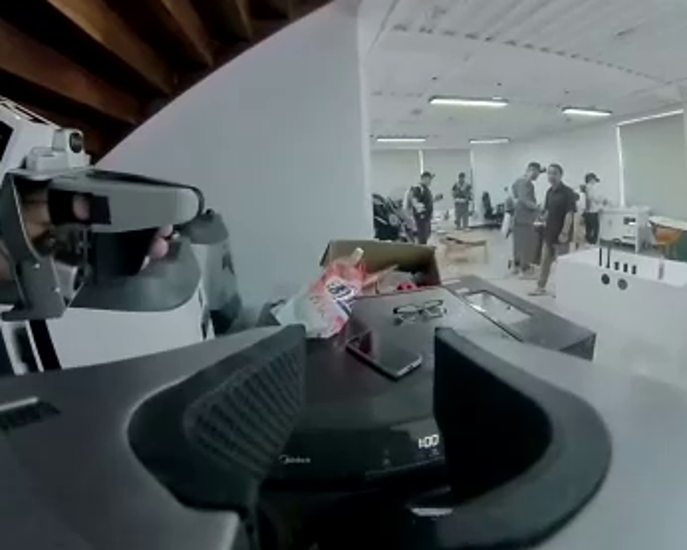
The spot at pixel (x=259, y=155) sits 167 centimeters from the camera.
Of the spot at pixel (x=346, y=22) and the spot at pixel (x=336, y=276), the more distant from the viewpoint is the spot at pixel (x=346, y=22).
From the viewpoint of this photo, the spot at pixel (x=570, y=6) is 135 centimeters away.
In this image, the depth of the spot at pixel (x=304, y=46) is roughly 149 centimeters.
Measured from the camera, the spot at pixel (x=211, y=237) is 133 centimeters away.
